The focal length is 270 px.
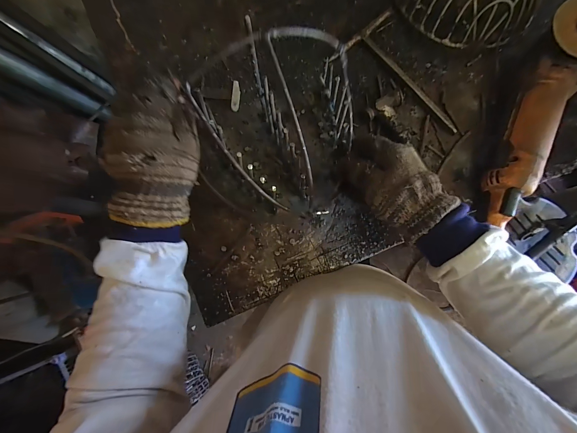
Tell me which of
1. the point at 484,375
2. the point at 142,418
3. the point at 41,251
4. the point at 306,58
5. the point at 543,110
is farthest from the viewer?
the point at 41,251

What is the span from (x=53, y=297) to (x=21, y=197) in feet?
1.40

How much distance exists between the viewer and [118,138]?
25.3cm

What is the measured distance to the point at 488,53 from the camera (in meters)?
0.43

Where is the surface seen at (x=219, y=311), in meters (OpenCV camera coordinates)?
(-0.098, 0.134, 0.376)

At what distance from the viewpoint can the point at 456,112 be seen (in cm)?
42.3

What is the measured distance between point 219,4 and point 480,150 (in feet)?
1.57

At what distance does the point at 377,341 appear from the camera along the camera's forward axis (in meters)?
0.23

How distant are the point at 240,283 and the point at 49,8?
3.394 feet

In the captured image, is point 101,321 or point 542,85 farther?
point 542,85

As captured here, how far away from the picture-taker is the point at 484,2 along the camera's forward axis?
36.8cm

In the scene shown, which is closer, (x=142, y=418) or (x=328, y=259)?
(x=142, y=418)

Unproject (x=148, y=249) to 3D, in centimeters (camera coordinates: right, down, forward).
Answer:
(-14.0, 3.3, 26.6)

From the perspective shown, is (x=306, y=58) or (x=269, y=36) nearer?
(x=269, y=36)

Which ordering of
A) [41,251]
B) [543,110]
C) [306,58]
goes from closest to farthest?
[543,110] < [306,58] < [41,251]

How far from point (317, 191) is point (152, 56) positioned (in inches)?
13.57

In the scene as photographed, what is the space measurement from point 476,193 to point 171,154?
1.396 feet

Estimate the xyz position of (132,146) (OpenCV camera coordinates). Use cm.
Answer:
(-14.8, -6.6, 25.2)

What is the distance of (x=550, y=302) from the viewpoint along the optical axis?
0.24m

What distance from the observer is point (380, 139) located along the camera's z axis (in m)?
0.31

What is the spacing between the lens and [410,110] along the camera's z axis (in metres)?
0.42

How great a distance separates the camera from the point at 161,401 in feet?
0.83

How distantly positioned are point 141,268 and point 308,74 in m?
0.37
